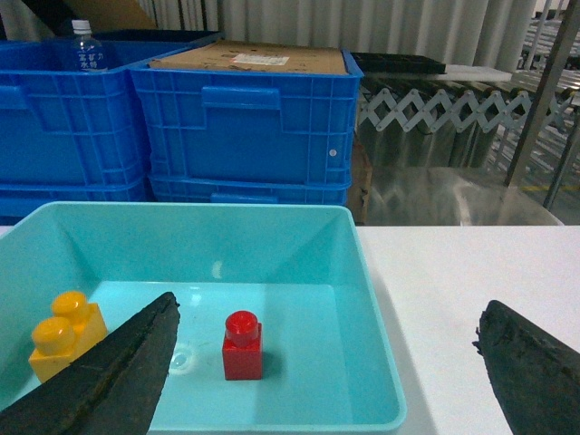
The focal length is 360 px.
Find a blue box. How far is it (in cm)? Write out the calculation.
Location: (222, 126)
Opposite edges: (148, 131), (354, 116)
Size in the image = sqrt((354 - 148)**2 + (131 - 116)**2) = 207 px
Actual size ~ 30.1 cm
Depth = focal length * actual size / size in the image = 360 * 30.1 / 207 = 52.3 cm
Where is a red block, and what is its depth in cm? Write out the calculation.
Location: (242, 340)
Opposite edges: (223, 345), (261, 345)
Size in the image = 261 - 223 = 38 px
Actual size ~ 3.0 cm
Depth = focal length * actual size / size in the image = 360 * 3.0 / 38 = 28.4 cm
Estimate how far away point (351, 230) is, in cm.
34.3
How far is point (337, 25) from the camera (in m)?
1.817
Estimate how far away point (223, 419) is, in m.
0.278
